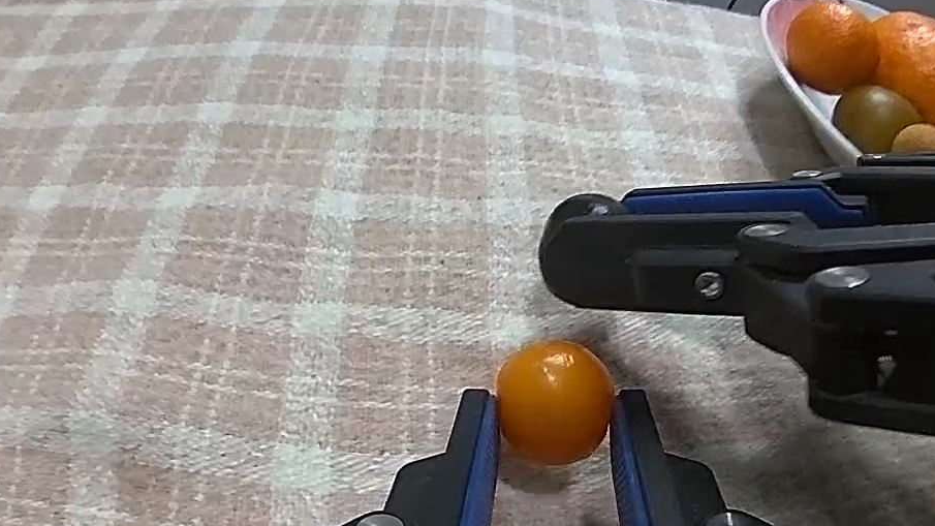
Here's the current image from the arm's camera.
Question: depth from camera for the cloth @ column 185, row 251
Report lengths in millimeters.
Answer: 147

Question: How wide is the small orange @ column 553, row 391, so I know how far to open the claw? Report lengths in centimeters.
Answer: 2.1

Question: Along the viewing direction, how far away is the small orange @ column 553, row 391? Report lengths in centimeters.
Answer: 11.3

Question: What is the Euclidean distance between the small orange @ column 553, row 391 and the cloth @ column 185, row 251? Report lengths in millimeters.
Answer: 105

